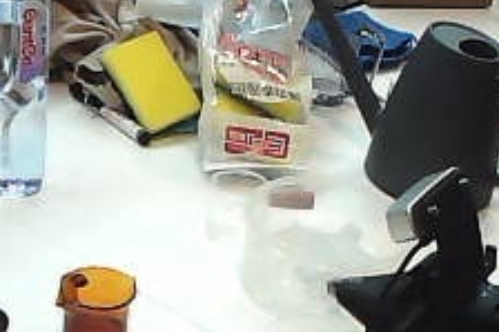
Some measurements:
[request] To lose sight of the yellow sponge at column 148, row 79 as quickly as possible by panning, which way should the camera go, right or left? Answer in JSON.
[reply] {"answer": "right"}
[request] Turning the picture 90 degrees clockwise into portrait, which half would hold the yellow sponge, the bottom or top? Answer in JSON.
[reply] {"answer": "top"}
